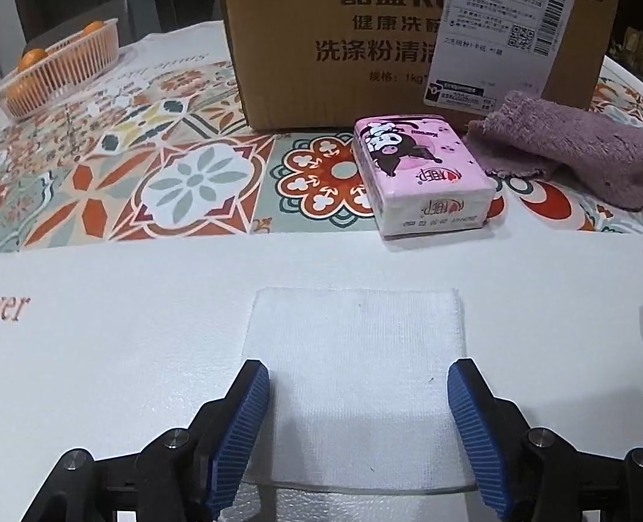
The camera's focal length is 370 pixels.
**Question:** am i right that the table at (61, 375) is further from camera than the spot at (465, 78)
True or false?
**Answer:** False.

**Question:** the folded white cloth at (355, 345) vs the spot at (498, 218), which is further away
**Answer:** spot at (498, 218)

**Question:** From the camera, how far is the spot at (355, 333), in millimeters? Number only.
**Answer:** 136

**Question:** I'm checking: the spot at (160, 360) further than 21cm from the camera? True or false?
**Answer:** False.

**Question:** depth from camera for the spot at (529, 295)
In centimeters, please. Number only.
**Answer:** 13.8

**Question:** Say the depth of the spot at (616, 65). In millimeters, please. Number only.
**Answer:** 353

